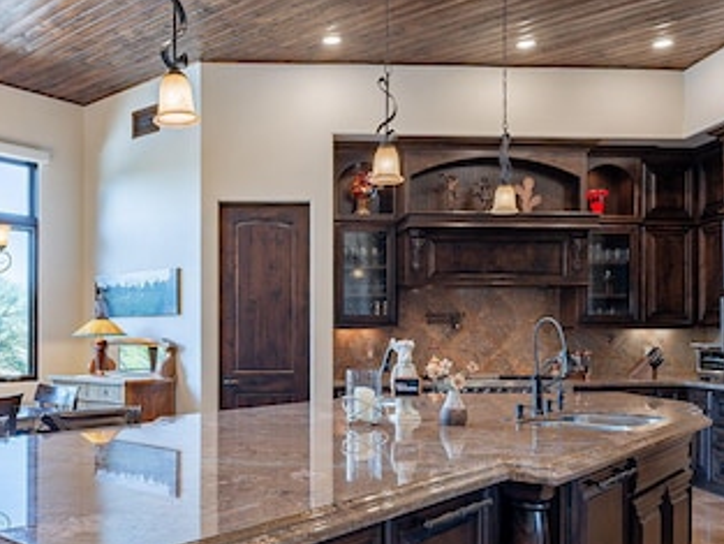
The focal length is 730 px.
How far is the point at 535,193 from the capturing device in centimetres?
698

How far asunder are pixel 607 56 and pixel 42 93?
5.08m

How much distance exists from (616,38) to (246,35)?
2865 millimetres

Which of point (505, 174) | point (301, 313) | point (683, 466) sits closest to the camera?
point (683, 466)

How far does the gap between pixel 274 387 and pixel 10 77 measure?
3674 millimetres

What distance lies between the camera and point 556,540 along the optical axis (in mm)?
2328

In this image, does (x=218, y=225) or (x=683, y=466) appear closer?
(x=683, y=466)

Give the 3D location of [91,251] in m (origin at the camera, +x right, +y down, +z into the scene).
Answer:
(-2.73, -0.21, 7.10)

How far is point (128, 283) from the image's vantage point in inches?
260

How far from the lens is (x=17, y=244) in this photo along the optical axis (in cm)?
668

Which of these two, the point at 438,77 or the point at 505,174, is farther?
the point at 438,77

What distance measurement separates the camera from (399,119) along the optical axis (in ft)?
21.1

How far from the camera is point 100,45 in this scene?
19.0ft

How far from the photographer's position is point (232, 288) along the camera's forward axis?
6084 mm

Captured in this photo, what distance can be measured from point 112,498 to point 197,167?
483cm

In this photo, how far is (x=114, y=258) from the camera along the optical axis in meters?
6.81

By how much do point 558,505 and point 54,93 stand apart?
6292mm

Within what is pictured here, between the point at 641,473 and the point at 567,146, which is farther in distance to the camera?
the point at 567,146

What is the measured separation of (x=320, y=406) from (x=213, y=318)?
259 cm

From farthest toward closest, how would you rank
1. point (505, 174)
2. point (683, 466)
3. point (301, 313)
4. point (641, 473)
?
point (301, 313), point (505, 174), point (683, 466), point (641, 473)

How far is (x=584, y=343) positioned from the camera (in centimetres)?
712

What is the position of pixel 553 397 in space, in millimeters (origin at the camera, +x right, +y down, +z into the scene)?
(881, 594, 3510)

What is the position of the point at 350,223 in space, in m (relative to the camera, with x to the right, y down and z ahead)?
(-0.13, -0.41, 6.44)
